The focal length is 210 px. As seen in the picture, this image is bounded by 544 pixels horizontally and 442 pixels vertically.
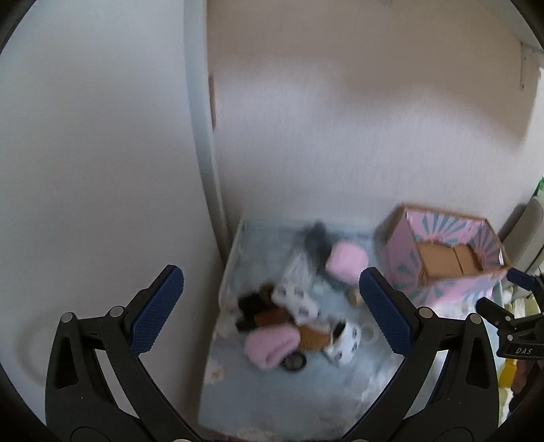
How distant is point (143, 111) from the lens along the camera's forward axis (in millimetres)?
158

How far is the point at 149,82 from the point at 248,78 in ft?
0.526

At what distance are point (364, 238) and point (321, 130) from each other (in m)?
0.256

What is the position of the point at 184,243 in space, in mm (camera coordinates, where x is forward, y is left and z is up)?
(274, 122, -36)

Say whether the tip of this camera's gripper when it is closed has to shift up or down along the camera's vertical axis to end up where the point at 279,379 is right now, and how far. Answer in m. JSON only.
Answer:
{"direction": "down", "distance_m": 0.215}

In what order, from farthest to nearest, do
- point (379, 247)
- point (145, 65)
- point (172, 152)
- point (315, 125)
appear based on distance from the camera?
1. point (379, 247)
2. point (315, 125)
3. point (172, 152)
4. point (145, 65)

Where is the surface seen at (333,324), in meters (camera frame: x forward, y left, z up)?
(0.284, -0.096, -0.165)

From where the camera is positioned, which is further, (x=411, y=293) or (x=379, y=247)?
(x=379, y=247)

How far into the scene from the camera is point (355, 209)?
0.403m

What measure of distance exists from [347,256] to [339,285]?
7.0 centimetres

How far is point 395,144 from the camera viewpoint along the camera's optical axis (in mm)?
297

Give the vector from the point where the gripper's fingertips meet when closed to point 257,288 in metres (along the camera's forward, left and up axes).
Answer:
(0.228, 0.026, -0.092)

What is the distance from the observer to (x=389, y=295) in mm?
74

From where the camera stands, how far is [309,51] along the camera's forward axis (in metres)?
0.224

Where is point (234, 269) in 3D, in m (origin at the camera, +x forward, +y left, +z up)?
(0.384, 0.070, -0.098)

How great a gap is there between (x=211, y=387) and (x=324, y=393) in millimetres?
176

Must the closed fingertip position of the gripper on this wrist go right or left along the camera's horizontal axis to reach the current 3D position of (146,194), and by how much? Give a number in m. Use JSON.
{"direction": "left", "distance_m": 0.128}

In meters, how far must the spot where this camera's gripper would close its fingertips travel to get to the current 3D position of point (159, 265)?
0.159

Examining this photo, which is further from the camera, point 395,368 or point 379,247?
point 379,247

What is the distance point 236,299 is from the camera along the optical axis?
343 mm

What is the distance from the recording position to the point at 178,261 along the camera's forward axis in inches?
10.17

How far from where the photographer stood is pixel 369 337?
291 mm

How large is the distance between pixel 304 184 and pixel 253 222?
144mm

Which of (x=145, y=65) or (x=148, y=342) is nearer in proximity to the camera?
(x=148, y=342)

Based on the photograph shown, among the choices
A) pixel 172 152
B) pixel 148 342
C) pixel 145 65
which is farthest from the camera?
pixel 172 152

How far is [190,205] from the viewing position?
0.932 feet

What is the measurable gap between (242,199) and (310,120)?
0.676ft
